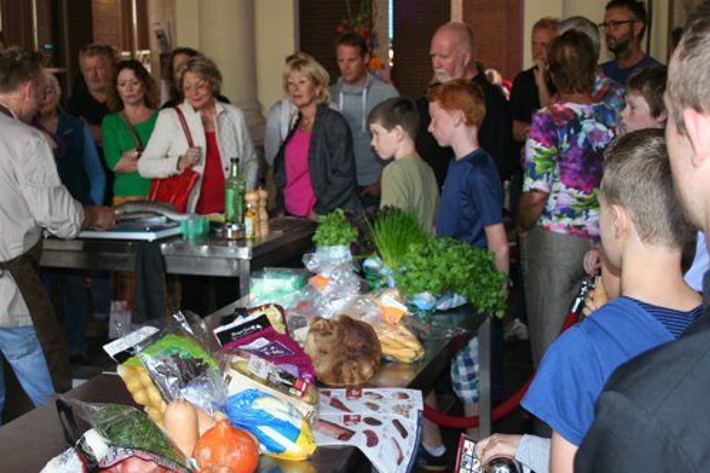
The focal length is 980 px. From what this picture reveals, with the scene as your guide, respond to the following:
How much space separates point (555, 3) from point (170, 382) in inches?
278

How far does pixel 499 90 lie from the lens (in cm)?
558

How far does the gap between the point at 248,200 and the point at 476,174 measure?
117 centimetres

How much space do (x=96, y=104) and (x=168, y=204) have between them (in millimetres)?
1834

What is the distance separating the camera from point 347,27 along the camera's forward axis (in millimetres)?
10673

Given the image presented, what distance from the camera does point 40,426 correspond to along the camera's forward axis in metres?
2.27

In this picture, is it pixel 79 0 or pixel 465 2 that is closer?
pixel 79 0

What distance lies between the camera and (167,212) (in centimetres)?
467

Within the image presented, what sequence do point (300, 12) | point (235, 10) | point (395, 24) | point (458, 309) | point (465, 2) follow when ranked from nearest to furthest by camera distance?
point (458, 309) < point (235, 10) < point (300, 12) < point (395, 24) < point (465, 2)

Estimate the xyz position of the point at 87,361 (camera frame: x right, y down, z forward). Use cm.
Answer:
(-162, 75, 589)

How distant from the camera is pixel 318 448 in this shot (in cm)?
216

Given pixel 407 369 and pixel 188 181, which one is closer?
pixel 407 369

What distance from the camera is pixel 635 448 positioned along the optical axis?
0.99 metres

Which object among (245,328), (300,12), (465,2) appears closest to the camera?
(245,328)

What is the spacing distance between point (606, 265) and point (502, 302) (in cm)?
108

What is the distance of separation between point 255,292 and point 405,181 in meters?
1.10

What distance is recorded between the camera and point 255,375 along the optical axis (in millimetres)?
2260

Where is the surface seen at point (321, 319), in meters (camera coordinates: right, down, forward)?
(-0.09, 0.23, 2.74)

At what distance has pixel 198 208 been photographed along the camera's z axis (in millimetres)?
5328

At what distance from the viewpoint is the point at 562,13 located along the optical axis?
7783 mm

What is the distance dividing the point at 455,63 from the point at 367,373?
3064 mm

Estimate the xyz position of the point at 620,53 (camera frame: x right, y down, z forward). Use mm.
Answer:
(1630, -1123, 6100)
